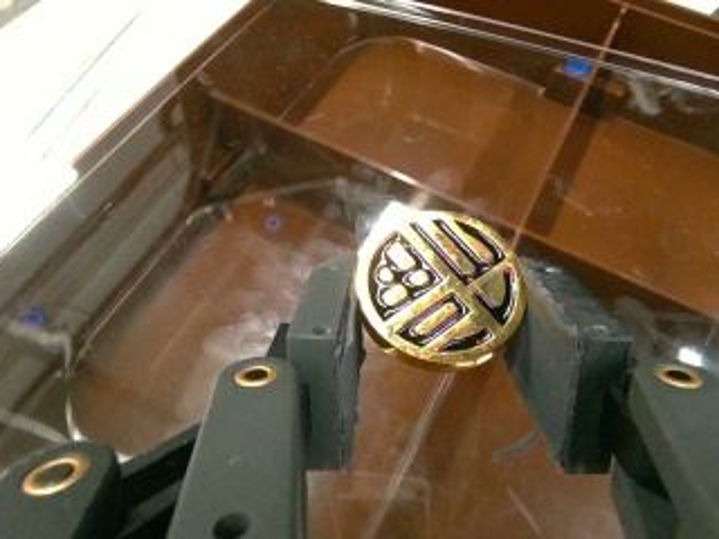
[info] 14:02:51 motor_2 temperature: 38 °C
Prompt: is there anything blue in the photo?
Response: yes, there are a few small blue spots.

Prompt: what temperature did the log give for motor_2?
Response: 38 °c

Prompt: Is the knob located at (439, 288) more in the foreground than the spot located at (693, 225)? Reply YES or NO.
Response: YES

Prompt: Judge whether the spot at pixel (333, 385) lies more than 3 cm away from the camera. Reply YES or NO.
Response: YES

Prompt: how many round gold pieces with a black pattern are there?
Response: there is one.

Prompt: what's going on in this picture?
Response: a dark gripper is holding a round gold piece with a black pattern, above a shiny brown surface with dividers under something clear.

